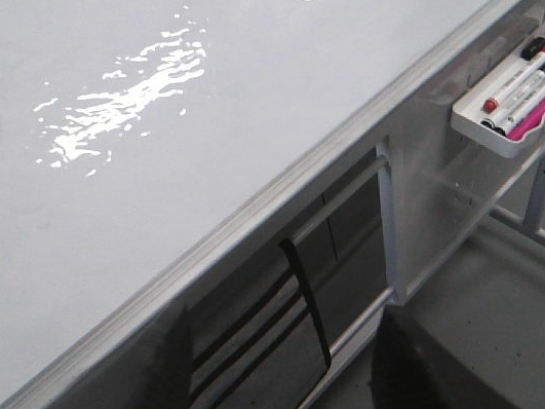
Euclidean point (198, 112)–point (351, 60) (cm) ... 12.7
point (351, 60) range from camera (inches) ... 15.0
